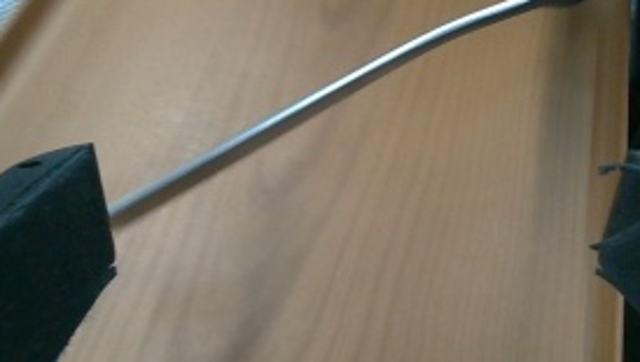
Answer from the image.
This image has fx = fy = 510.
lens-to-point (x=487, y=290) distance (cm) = 19
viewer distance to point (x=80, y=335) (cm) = 17
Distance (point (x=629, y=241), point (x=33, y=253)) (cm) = 9
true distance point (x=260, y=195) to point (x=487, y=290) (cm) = 10
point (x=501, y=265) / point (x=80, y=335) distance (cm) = 16
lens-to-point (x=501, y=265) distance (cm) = 20
